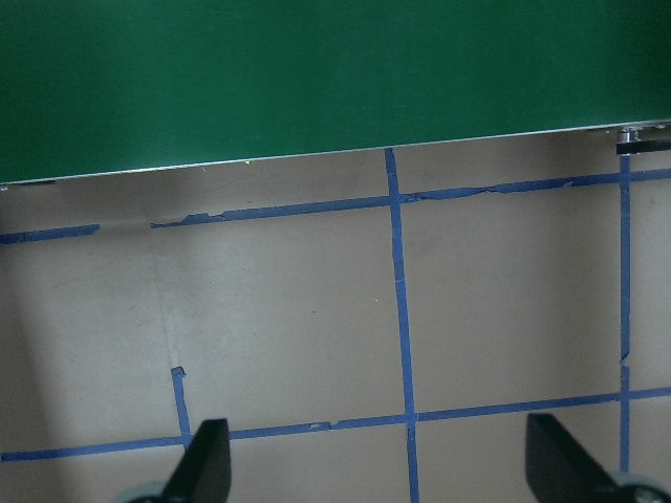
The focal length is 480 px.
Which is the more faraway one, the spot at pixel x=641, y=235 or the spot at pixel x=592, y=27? It's the spot at pixel x=641, y=235.
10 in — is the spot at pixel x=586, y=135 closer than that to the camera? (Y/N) N
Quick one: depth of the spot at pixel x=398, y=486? That's 21.5 in.
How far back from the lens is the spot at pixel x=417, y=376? The camera is 20.7 in from the spot at pixel x=417, y=376.
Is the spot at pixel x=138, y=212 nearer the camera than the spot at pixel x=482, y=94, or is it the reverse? The spot at pixel x=482, y=94.
